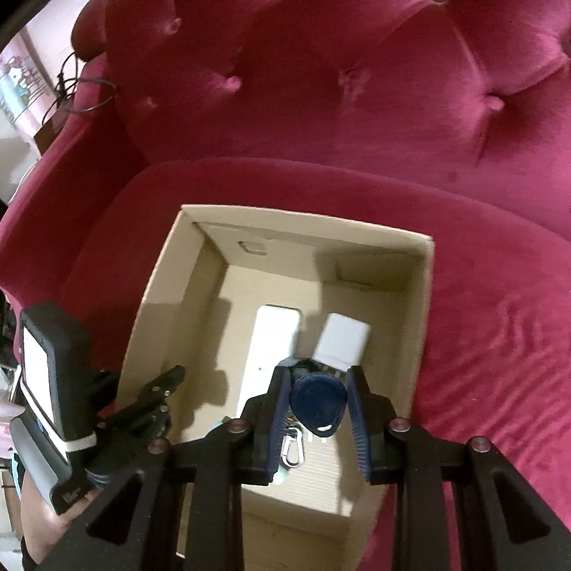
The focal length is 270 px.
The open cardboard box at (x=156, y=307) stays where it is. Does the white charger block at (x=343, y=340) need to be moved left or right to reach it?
left

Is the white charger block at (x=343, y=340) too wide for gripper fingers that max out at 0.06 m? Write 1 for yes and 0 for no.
0

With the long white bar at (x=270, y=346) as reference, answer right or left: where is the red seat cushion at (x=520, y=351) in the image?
right

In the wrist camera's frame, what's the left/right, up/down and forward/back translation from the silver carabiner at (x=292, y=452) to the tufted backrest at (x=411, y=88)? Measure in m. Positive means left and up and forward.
[-0.134, 0.400, -0.015]

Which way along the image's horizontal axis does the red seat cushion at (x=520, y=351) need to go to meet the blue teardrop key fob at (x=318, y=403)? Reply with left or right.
left

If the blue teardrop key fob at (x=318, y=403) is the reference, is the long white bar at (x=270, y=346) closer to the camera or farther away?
farther

